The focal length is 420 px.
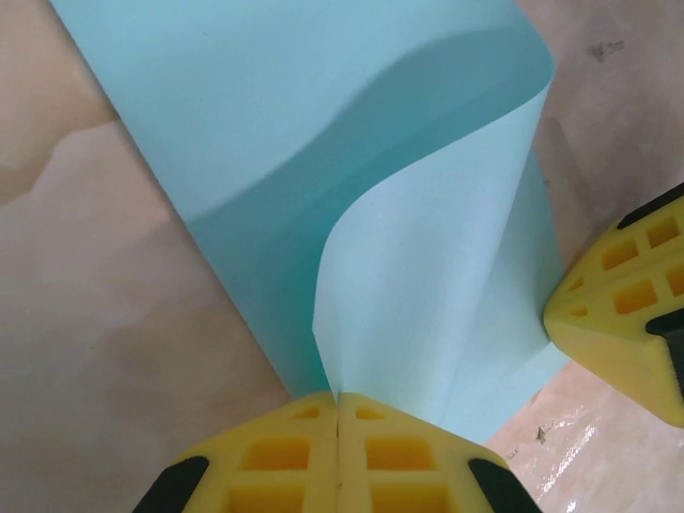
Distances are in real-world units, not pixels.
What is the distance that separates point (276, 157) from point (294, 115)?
10 millimetres

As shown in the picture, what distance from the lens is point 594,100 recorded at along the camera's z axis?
134mm

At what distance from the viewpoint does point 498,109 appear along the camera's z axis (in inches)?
4.60

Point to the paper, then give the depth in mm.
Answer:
[406, 267], 106 mm

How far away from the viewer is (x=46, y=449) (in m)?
0.08

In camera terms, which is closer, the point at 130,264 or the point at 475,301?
the point at 130,264

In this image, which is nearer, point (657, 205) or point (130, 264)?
point (130, 264)

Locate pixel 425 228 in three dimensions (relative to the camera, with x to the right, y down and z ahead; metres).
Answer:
(0.023, -0.008, 0.107)

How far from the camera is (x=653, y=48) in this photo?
144 millimetres

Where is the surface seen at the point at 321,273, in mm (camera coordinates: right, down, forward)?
(-3, 3, 98)

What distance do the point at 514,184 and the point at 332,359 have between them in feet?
0.23

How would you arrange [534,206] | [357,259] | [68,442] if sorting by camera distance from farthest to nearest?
[534,206] > [357,259] > [68,442]

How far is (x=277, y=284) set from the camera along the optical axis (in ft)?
0.31

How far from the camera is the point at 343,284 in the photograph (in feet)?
0.33

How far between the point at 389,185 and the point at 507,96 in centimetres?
4.7

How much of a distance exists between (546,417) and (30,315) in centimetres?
14.9

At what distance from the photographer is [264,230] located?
9.1cm

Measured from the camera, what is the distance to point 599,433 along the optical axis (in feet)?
0.51
